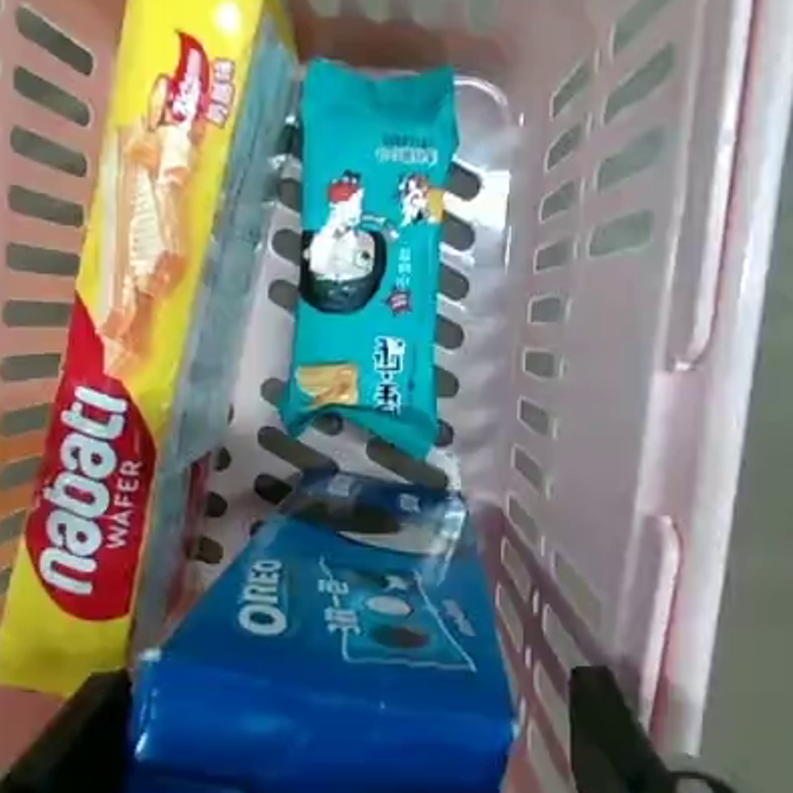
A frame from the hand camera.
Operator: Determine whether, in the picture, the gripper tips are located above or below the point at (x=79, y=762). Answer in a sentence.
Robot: In the picture, the gripper tips are above the point at (x=79, y=762).
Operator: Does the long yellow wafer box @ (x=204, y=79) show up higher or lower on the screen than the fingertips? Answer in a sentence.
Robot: The long yellow wafer box @ (x=204, y=79) is higher in the picture.
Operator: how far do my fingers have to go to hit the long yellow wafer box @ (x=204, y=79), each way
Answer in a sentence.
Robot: Head 3.9 centimeters to the left, 12.9 centimeters up and 4.7 centimeters forward.
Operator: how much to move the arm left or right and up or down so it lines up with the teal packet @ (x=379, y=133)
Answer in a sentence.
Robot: Adjust 0.1 centimeters to the right and 12.9 centimeters up.
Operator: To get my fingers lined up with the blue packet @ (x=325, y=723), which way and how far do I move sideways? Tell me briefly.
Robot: Approximately 0.3 centimeters to the left.
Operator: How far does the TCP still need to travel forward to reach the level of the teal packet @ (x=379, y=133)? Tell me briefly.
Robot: About 10.8 centimeters, forward only.
